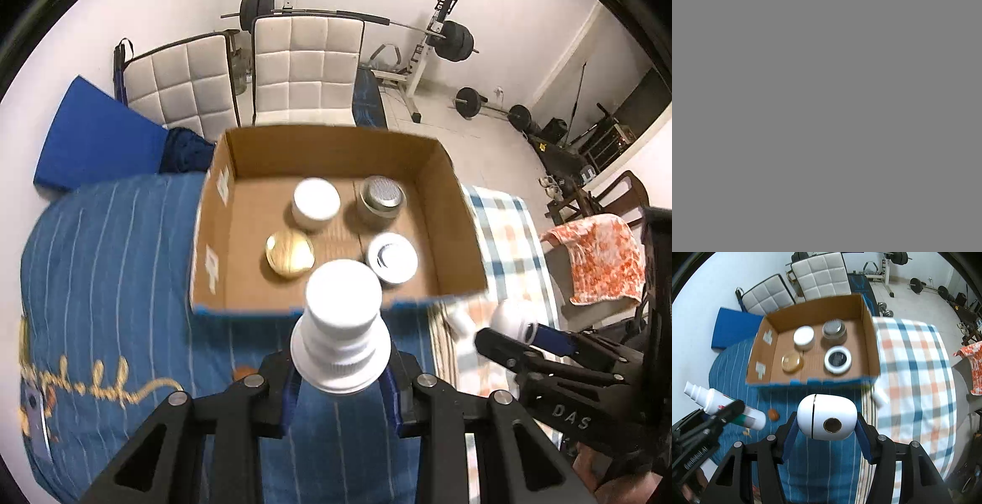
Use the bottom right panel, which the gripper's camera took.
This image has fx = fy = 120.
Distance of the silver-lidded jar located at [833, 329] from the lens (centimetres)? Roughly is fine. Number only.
30
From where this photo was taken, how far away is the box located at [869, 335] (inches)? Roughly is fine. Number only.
10
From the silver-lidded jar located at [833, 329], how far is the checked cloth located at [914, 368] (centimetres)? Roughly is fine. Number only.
25
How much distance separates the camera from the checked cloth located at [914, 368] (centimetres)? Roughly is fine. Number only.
27
